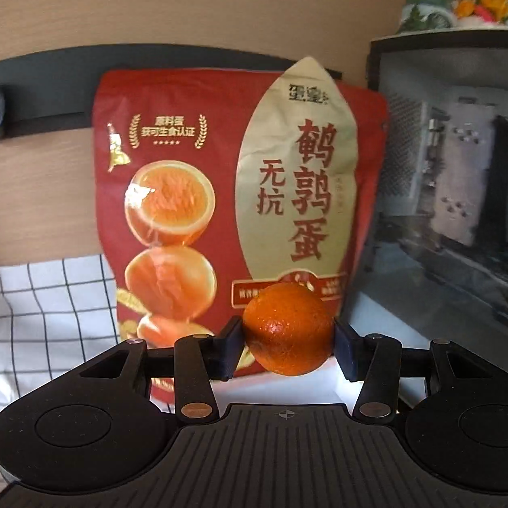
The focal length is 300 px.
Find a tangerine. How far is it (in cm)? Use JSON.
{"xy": [287, 330], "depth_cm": 12.6}
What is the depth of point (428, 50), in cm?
21.8
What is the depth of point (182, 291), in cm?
25.0
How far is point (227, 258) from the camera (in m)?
0.250
